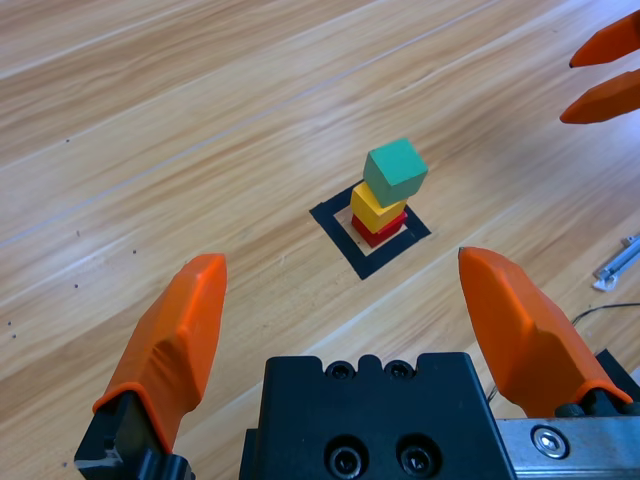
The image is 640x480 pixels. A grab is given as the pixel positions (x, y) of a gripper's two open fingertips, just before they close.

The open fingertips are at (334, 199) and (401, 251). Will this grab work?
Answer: No

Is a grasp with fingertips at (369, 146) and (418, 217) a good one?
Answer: Yes

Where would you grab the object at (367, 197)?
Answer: [[347, 169], [434, 195]]

